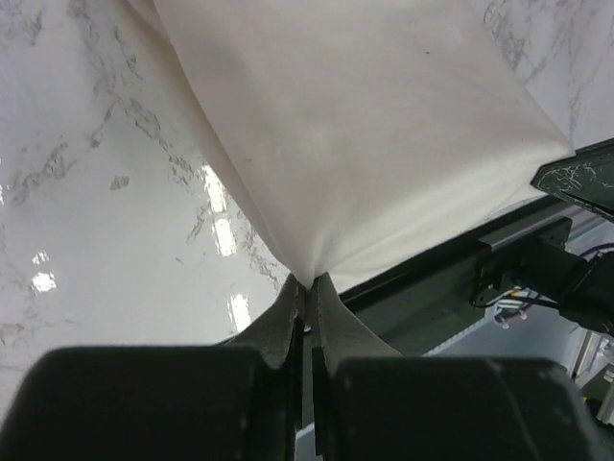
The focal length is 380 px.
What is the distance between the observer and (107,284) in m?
0.226

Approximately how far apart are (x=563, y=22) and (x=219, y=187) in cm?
37.6

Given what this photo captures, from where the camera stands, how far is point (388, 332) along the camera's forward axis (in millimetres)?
399

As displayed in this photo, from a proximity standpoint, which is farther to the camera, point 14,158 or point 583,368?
point 583,368

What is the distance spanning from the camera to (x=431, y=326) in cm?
43.9

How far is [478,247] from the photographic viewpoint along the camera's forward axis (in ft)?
1.436

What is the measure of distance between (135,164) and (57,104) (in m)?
0.045

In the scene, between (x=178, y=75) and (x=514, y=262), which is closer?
(x=178, y=75)

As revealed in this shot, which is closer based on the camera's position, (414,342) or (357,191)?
(357,191)

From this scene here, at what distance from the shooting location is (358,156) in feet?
0.479

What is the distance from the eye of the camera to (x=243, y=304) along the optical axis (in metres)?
0.287

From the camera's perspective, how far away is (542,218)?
1.582ft

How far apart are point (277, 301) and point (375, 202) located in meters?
0.055

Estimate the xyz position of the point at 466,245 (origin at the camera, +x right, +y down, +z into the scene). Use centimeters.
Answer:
(17.7, 1.5, 43.0)

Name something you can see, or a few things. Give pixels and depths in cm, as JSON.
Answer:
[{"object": "cloth", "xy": [374, 124], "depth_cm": 15.6}]

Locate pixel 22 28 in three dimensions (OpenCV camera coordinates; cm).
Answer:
(-12.8, -9.0, 16.5)

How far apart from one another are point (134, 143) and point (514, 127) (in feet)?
0.650

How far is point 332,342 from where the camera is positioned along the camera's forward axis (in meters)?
0.079
